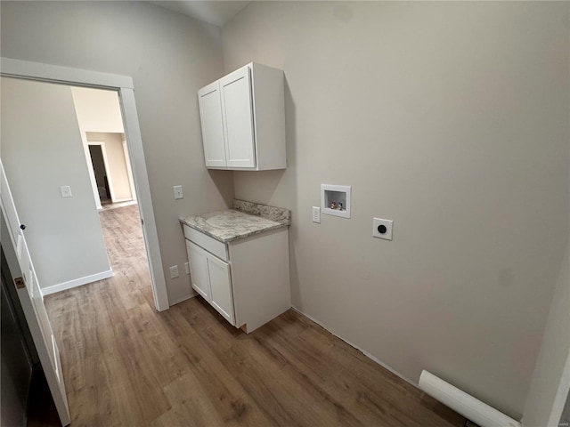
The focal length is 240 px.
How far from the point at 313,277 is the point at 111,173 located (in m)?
8.90

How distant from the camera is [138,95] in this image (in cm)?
203

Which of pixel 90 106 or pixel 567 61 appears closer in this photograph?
pixel 567 61

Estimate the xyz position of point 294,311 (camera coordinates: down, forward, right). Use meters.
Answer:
(0.95, 2.30, 0.09)

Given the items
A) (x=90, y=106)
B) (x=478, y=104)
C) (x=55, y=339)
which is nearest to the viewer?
(x=478, y=104)

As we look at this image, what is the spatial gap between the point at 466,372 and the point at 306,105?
192 centimetres

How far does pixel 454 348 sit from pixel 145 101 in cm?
283

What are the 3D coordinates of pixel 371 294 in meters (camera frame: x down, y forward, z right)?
(0.55, 1.65, 0.60)

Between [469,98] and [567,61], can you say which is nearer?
[567,61]

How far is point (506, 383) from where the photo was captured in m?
1.18

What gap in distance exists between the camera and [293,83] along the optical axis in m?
1.83

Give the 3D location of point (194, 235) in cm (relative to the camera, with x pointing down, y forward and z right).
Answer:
(21, 225, -85)

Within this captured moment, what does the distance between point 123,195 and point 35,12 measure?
8179 mm

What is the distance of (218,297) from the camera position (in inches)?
81.5

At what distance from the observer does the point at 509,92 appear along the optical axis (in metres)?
0.98

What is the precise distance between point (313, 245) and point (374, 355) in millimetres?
893

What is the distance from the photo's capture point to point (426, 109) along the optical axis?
1207 millimetres

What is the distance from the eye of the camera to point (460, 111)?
111 cm

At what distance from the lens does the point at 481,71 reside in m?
1.03

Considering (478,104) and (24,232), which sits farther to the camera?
(24,232)

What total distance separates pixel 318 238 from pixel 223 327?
1161mm

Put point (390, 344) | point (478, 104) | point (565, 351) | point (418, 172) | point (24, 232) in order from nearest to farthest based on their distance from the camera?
point (565, 351)
point (478, 104)
point (418, 172)
point (390, 344)
point (24, 232)

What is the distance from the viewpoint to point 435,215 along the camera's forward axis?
1.26 meters
